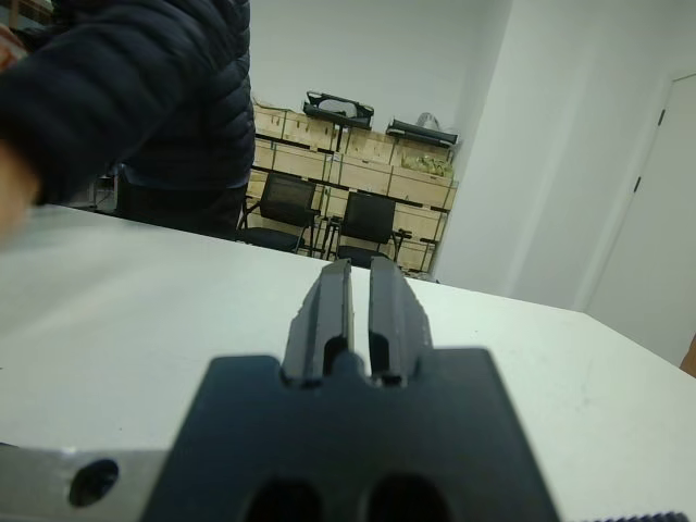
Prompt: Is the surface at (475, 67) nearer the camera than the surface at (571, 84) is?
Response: No.

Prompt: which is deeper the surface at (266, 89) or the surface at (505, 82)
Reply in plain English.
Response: The surface at (266, 89) is more distant.

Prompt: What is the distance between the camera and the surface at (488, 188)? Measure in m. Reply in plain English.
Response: 2.86 m.

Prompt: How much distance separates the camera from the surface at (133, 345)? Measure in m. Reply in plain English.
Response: 0.25 m or so.

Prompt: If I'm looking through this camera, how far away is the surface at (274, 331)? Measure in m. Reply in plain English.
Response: Maybe 0.32 m.

